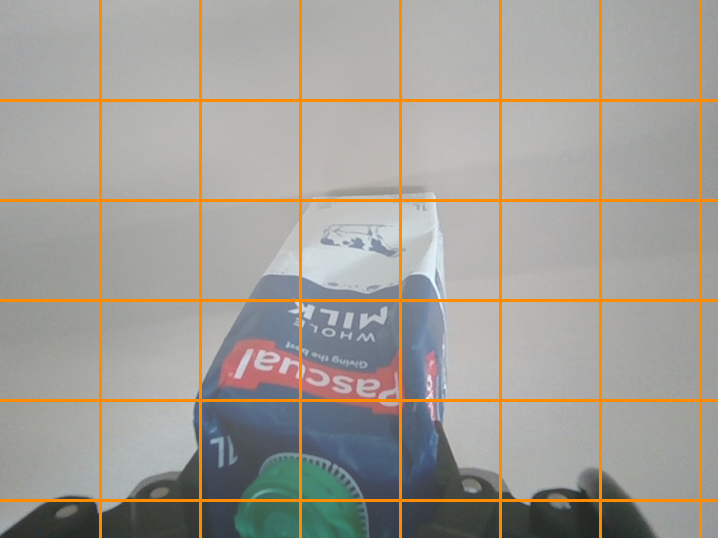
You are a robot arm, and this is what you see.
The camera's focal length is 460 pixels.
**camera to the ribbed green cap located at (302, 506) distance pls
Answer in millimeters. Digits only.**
104

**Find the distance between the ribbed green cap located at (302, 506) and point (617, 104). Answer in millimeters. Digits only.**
255

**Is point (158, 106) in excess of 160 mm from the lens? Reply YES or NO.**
YES.

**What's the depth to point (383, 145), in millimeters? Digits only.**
266

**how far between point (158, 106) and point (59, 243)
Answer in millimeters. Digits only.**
132

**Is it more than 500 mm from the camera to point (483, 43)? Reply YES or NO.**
NO.

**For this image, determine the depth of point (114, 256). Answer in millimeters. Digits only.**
318

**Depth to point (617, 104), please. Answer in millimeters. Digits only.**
248

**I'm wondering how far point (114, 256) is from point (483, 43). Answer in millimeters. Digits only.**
271

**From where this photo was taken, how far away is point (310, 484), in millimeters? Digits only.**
107

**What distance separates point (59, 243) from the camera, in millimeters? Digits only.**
314

